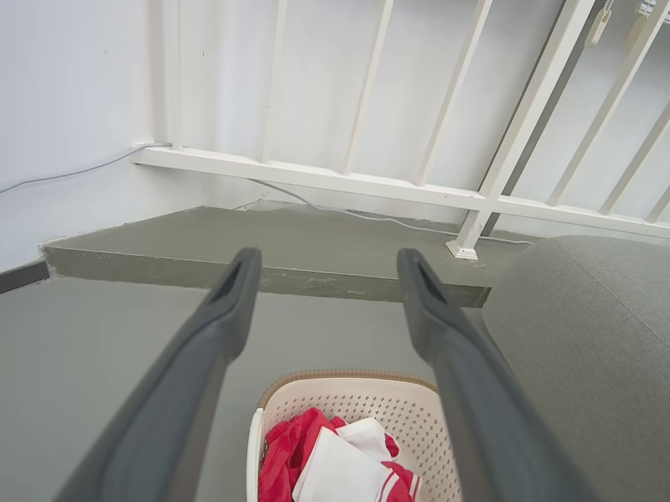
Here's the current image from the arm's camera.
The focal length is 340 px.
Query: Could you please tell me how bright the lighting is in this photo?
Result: Bright and fairly even.
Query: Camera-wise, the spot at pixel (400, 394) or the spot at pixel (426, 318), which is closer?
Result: The spot at pixel (426, 318)
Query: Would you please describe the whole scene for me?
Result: Two gray gripper fingers reach into view above a light-colored perforated basket holding red and white fabric. The floor is gray with a low raised ledge, and a white railing stands in front of a white wall. A rounded gray upholstered piece is on the right, and a thin cable runs along the wall and ledge.
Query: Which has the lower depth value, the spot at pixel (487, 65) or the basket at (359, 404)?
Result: The basket at (359, 404)
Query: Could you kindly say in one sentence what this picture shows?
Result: The picture shows a gripper over a basket of red and white cloth on a gray floor, with a white railing and a gray upholstered piece nearby.
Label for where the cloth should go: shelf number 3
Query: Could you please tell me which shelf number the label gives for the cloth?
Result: The label gives shelf number 3.
